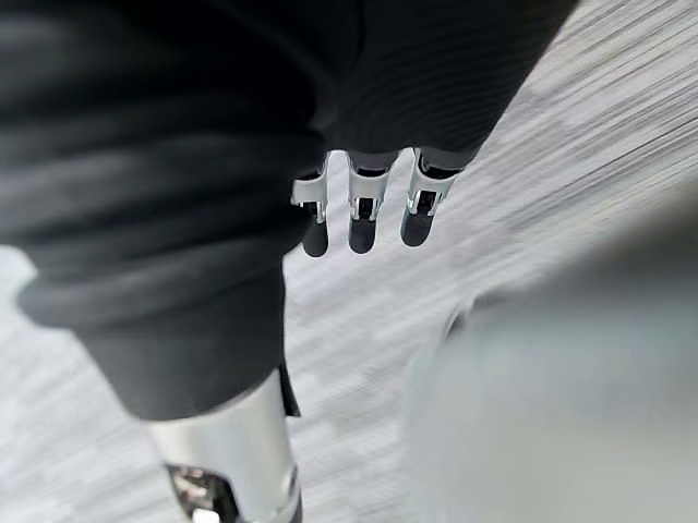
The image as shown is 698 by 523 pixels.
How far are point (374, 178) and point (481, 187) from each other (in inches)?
21.87

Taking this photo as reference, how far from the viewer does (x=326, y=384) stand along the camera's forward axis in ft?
2.272

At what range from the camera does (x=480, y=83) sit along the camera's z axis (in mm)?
71

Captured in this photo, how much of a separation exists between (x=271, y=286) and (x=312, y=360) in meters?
0.686

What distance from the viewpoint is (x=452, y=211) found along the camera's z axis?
64.6cm

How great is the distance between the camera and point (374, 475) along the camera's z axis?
60.6cm

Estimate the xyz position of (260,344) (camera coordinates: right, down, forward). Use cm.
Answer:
(-1.5, 1.3, 6.3)

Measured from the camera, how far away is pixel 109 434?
1021mm

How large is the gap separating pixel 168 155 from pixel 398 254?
0.655 meters

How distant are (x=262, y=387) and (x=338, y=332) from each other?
25.64 inches

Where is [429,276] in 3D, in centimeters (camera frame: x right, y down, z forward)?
(17.2, 0.1, 64.0)

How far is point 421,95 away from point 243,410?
0.075 m

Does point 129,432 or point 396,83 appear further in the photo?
point 129,432

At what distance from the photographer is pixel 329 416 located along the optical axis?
67.3 centimetres

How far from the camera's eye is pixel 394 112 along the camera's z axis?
0.251ft

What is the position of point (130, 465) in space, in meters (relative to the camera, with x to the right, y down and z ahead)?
(-0.601, 0.544, 0.936)

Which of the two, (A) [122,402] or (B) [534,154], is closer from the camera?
(A) [122,402]

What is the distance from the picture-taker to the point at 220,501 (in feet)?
0.208

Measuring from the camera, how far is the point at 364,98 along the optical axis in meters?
0.070

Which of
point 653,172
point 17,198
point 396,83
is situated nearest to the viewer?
point 17,198

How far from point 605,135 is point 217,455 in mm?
725

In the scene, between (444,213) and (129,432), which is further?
(129,432)

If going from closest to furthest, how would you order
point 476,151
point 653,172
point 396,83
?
point 396,83 < point 476,151 < point 653,172
